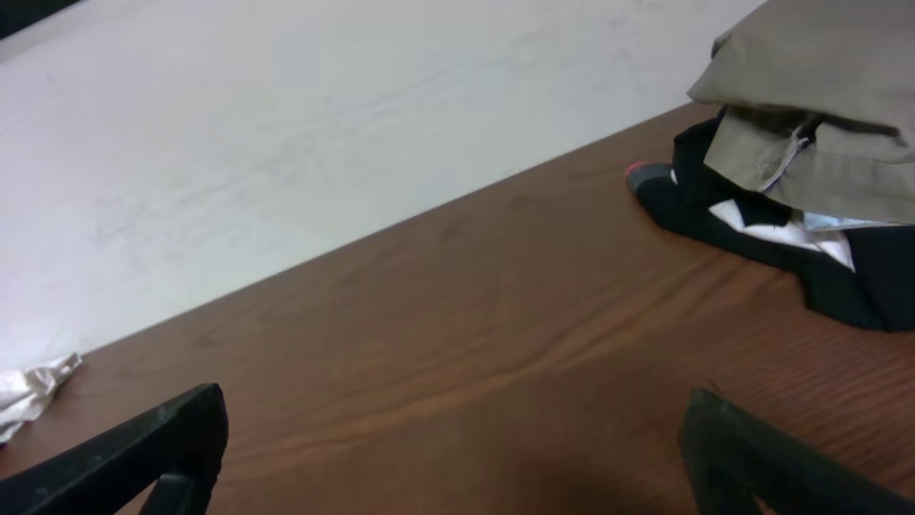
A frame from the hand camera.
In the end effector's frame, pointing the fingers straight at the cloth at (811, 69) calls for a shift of 21 cm to the right and 6 cm up.
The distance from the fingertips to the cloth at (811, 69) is 31 cm.
